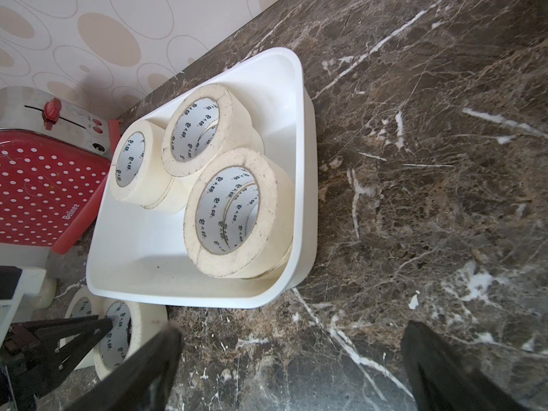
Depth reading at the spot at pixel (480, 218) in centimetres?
17.0 centimeters

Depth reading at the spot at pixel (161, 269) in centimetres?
37.7 centimeters

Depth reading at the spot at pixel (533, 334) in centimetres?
14.0 centimeters

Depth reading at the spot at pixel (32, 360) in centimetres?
28.1 centimeters

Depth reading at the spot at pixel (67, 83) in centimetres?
60.3 centimeters

